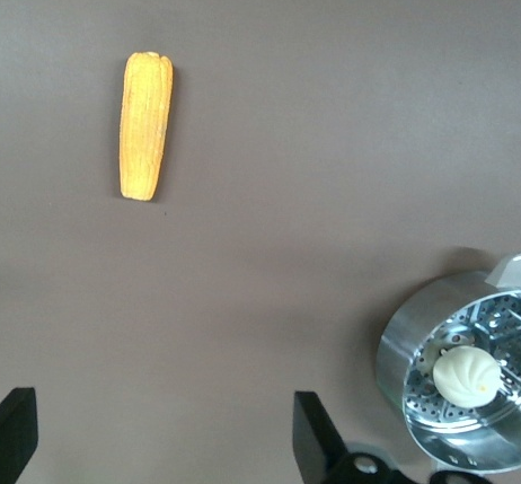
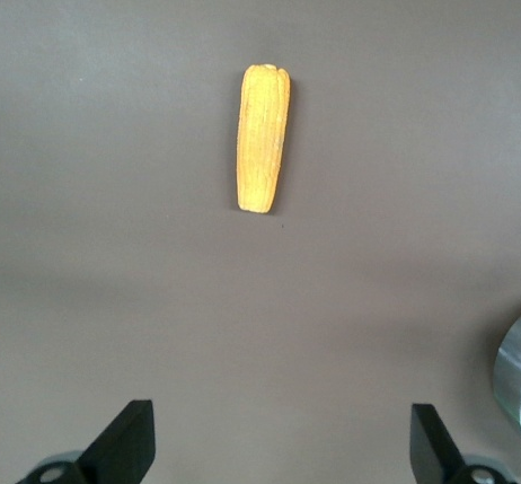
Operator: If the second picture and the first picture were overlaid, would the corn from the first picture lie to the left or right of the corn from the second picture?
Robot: Left.
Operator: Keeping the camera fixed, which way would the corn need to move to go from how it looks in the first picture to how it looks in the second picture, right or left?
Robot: Right.
